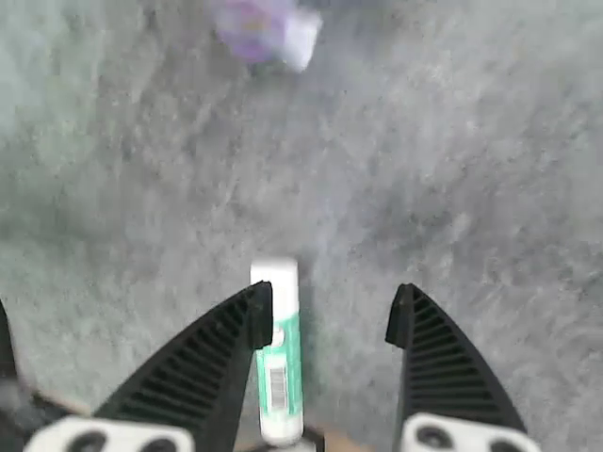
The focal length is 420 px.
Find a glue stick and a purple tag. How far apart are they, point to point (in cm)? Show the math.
Glue stick: pixel (275, 378), depth ~ 17.9 cm
Purple tag: pixel (265, 23), depth ~ 17.4 cm
Difference across the image ~ 14.7 cm
Depth difference = 17.9 - 17.4 = 0.5 cm
Straight-line distance = sqrt(difference across the image**2 + depth difference**2) = sqrt(14.7**2 + 0.5**2) = 14.7 cm
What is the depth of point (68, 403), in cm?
20.3
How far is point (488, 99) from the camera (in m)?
0.18
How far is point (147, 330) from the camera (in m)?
0.20
